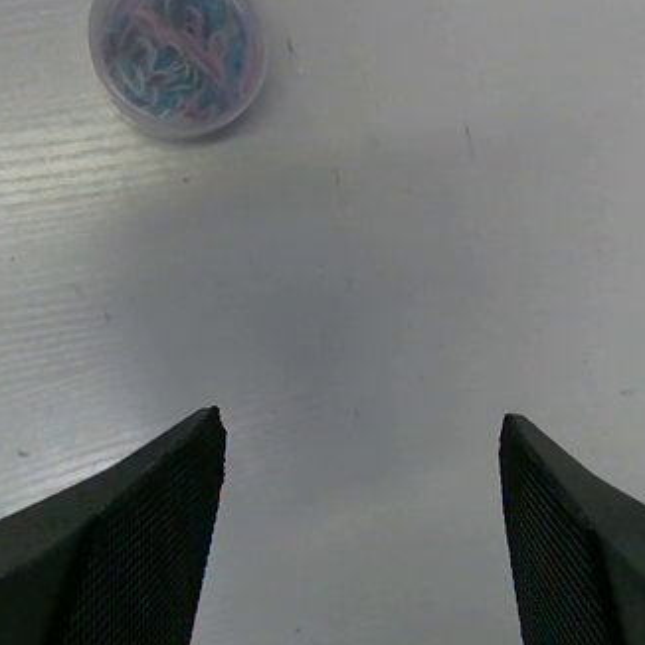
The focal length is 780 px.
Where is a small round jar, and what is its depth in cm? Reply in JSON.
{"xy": [175, 22], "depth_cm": 26.2}
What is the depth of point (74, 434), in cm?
31.7
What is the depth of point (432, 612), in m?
0.383
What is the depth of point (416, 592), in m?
0.378
